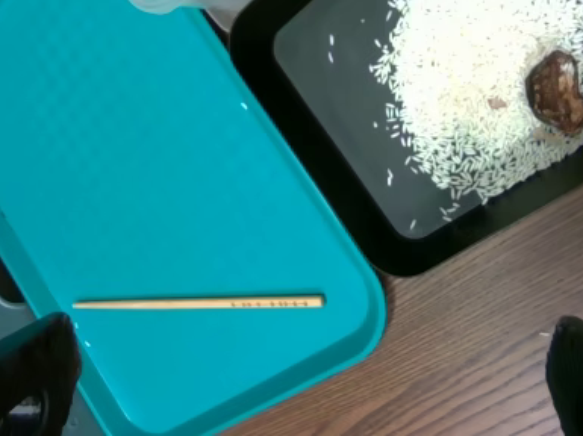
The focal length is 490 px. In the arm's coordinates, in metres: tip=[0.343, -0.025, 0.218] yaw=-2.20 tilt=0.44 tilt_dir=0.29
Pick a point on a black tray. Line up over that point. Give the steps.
Black tray: pixel (317, 102)
Spot straight below the gripper: (440, 162)
Offset right in the image: about -0.080 m
Offset up in the image: about 0.035 m
Image right, in the arm's axes = (cos(yaw), sin(yaw)) = (cos(-2.20), sin(-2.20)) = (-0.589, -0.808)
Image up, in the arm's axes = (-sin(yaw), cos(yaw)) = (0.808, -0.589)
Move = offset right * image right + offset up * image up = -0.080 * (-0.589, -0.808) + 0.035 * (0.808, -0.589) = (0.075, 0.044) m
Goal = tip + move = (0.343, -0.025) + (0.075, 0.044) = (0.418, 0.019) m
Distance to move = sqrt(0.075^2 + 0.044^2) = 0.087 m
Already lined up (within 0.02 m)? 0.087 >= 0.02, so no
